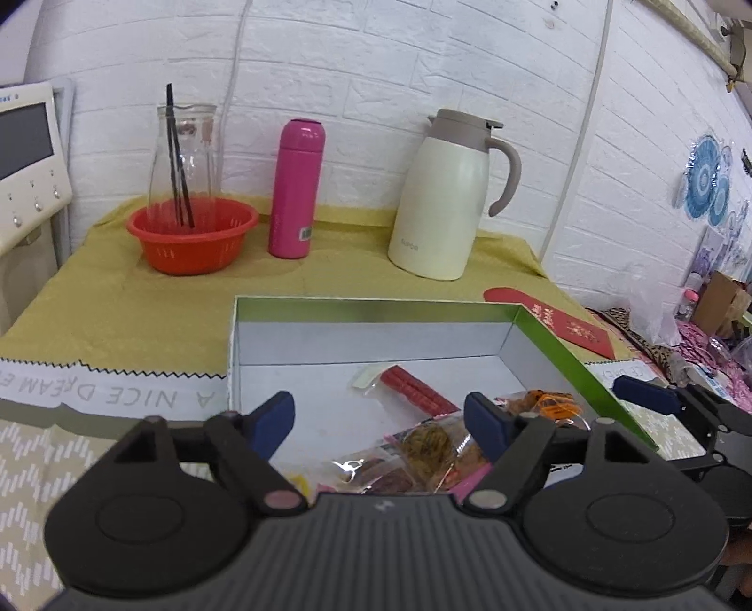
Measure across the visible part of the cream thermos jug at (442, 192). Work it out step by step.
True size ≈ 14.9 cm
Opposite edges: (405, 178), (497, 214)
Apparent size = √((497 - 405)² + (214 - 178)²) = 99 px
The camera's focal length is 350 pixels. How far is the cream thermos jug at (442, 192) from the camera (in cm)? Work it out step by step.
Depth = focal length · true size / apparent size = 350 · 14.9 / 99 = 52.7 cm
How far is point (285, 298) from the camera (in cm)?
26.2
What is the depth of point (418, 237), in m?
0.522
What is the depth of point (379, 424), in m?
0.266
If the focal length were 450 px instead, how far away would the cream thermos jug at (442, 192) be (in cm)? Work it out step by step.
Depth = focal length · true size / apparent size = 450 · 14.9 / 99 = 67.7 cm
